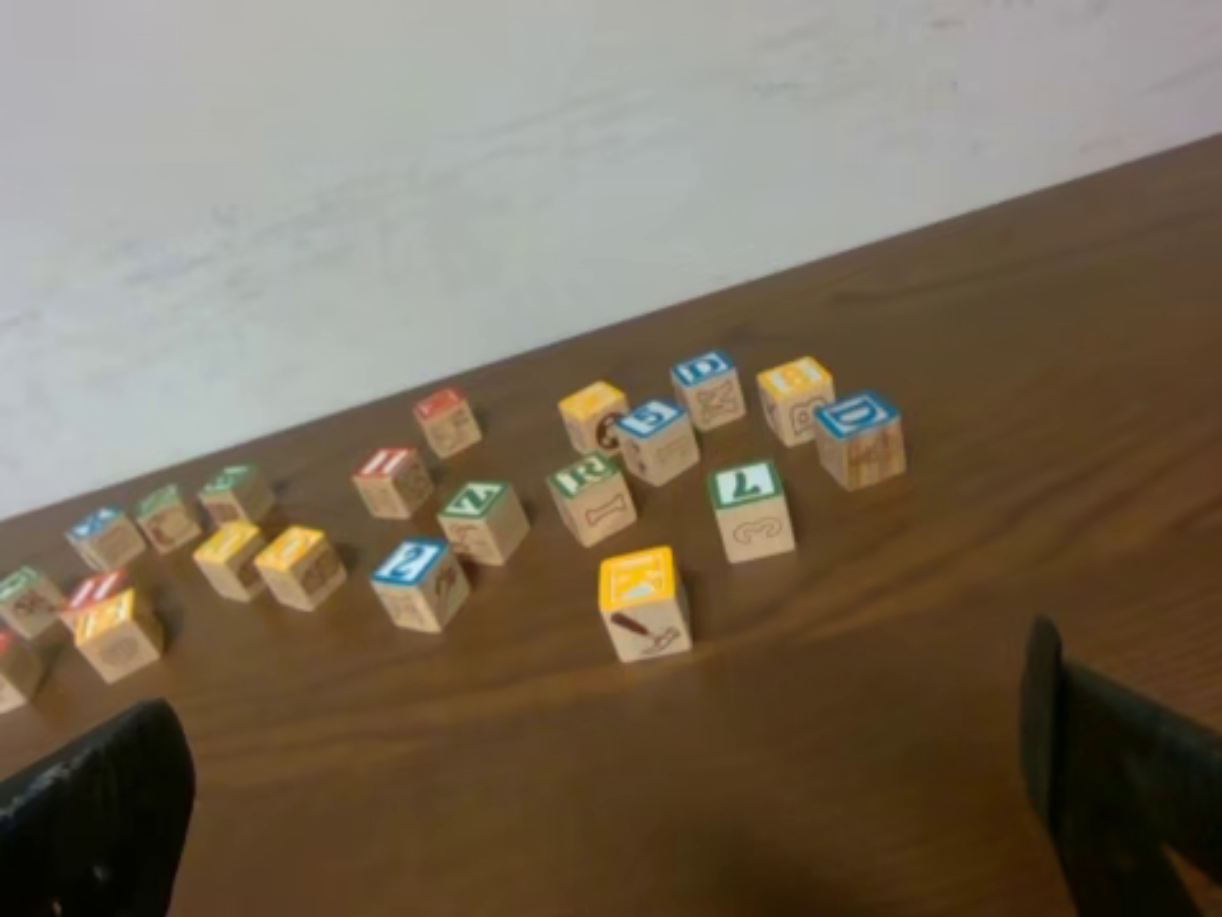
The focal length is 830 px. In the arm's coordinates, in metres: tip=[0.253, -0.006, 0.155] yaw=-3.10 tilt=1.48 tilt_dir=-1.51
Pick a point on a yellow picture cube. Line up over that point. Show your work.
Yellow picture cube: at (642, 599)
Where the gripper would land: below the image
Offset right in the image ≈ -0.015 m
Offset up in the image ≈ 0.185 m
Image right, in the arm's axes = (cos(yaw), sin(yaw)) = (cos(-3.10), sin(-3.10)) = (-0.999, -0.042)
Image up, in the arm's axes = (-sin(yaw), cos(yaw)) = (0.042, -0.999)
Move = offset right * image right + offset up * image up = -0.015 * (-0.999, -0.042) + 0.185 * (0.042, -0.999) = (0.023, -0.184) m
Goal = tip + move = (0.253, -0.006) + (0.023, -0.184) = (0.276, -0.190) m
Distance to move = sqrt(0.023^2 + (-0.184)^2) = 0.185 m
Lined up before the move (within 0.02 m)? 0.185 >= 0.02, so no
